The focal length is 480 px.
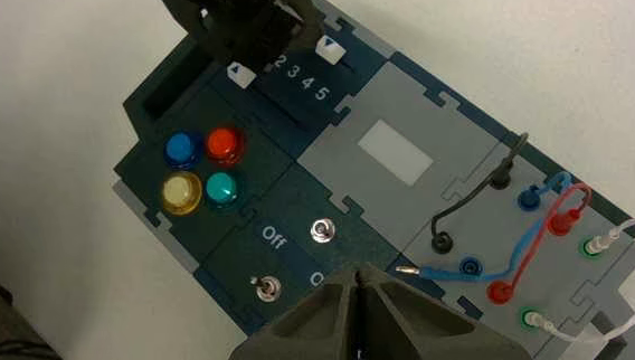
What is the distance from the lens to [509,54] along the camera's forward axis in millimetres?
416

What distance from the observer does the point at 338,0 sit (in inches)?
18.49

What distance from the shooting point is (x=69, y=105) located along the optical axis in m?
0.510

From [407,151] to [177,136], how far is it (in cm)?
16.7

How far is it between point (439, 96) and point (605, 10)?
8.13 inches

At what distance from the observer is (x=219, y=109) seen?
36.3 cm

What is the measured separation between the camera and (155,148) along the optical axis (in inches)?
14.39

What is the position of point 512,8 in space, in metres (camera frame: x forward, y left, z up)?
(0.428, -0.177, 0.155)

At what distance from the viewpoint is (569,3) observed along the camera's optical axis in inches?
16.46

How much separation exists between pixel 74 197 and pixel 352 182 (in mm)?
306

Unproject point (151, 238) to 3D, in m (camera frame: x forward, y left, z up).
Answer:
(0.445, 0.154, -0.055)

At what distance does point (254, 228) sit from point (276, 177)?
3.9 cm

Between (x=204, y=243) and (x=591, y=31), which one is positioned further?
(x=591, y=31)

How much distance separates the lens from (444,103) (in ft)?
1.066

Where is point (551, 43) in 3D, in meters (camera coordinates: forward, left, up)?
(0.411, -0.205, 0.120)

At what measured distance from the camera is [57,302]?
0.448 metres

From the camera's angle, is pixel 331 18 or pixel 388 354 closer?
pixel 388 354

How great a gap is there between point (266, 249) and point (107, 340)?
20.8 centimetres

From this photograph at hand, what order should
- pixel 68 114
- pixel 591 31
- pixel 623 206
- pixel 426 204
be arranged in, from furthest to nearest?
pixel 68 114 > pixel 591 31 > pixel 623 206 > pixel 426 204

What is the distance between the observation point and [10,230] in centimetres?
48.2

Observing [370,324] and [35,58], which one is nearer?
[370,324]

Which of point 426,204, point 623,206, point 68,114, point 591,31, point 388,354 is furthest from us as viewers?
point 68,114

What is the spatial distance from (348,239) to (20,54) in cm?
46.1
